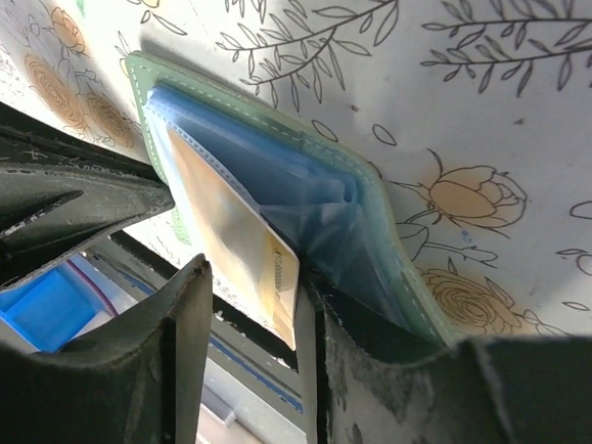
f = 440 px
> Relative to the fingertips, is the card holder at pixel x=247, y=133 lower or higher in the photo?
higher
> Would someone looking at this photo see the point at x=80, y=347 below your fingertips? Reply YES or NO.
YES
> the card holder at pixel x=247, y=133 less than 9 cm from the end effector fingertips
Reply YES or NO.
YES
